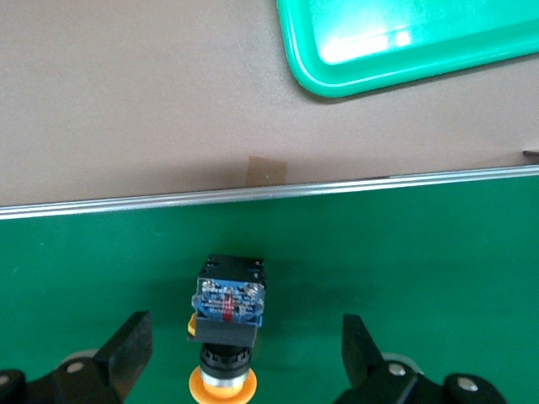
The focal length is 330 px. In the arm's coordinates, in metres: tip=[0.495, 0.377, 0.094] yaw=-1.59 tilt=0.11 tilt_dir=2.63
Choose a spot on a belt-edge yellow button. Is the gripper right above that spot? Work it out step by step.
Belt-edge yellow button: pixel (228, 323)
Where the gripper would land: (250, 321)
Error right in the image ≈ -0.010 m
Error up in the image ≈ 0.003 m
Image right, in the arm's axes = (cos(yaw), sin(yaw)) = (cos(-1.59), sin(-1.59)) = (-0.019, -1.000)
Image up, in the arm's axes = (-sin(yaw), cos(yaw)) = (1.000, -0.019)
Move = error right × image right + error up × image up = -0.010 × (-0.019, -1.000) + 0.003 × (1.000, -0.019) = (0.003, 0.010) m
Target = tip + move = (0.495, 0.377) + (0.003, 0.010) = (0.498, 0.387) m
Length of the move = √(0.003² + 0.010²) = 0.010 m
Lined up (within 0.02 m)? 0.010 < 0.02, so yes
